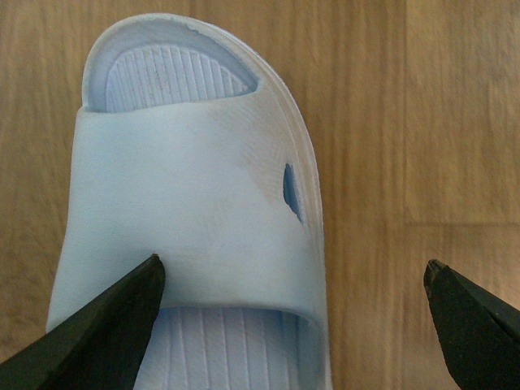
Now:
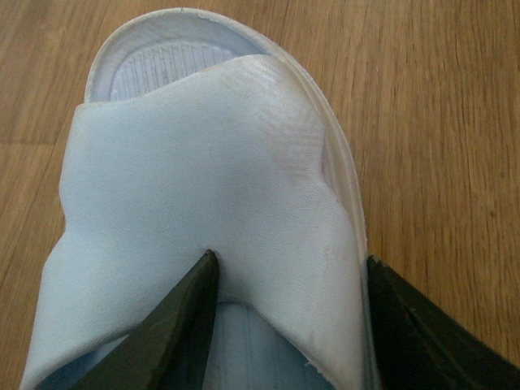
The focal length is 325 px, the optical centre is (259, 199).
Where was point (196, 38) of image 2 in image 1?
moved
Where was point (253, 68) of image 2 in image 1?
moved
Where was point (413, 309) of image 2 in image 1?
on the gripper
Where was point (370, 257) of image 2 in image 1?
on the gripper
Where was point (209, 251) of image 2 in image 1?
on the gripper
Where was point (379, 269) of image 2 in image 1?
on the gripper
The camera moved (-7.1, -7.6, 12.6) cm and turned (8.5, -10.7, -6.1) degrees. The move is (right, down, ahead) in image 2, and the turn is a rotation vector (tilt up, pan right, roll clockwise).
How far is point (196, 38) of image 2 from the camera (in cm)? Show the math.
Same point in image 1: it moved, so can't triangulate
Depth: about 11.8 cm
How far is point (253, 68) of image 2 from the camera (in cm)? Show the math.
Same point in image 1: it moved, so can't triangulate
Depth: about 9.6 cm
